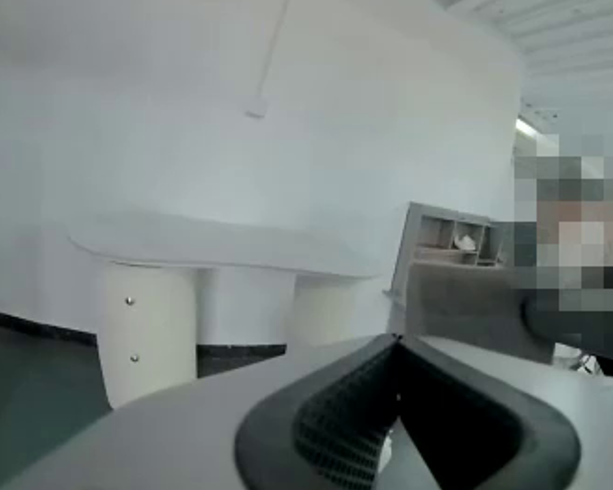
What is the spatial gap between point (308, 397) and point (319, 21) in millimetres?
1669

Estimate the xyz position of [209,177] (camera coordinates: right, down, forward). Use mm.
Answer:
(-463, -302, 1339)

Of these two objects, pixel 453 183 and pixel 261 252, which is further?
pixel 453 183

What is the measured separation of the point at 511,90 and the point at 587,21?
2.799ft

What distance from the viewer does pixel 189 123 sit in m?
1.243

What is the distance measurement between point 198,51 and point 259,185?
2.296ft

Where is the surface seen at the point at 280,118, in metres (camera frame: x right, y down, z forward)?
(-0.152, -0.618, 1.345)

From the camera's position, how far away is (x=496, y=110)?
170.9 cm

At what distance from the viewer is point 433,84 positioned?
150.6 centimetres

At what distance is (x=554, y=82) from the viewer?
73.60 inches

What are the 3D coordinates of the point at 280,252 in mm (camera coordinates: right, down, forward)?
(-101, 29, 1134)

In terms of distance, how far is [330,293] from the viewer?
1.115 metres

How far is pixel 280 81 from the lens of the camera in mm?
1287

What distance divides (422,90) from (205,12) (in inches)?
51.31

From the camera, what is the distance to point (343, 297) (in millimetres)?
1128

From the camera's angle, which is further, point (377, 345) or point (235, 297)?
point (235, 297)

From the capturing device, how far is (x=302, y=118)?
137.3 centimetres

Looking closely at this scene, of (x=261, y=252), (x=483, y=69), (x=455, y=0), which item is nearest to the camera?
(x=261, y=252)

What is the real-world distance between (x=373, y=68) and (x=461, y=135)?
820mm

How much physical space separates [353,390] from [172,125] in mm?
1420

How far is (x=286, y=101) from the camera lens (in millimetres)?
1325

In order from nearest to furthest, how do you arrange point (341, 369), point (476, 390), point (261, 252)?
point (476, 390) < point (341, 369) < point (261, 252)

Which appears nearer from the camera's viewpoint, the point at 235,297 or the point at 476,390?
the point at 476,390
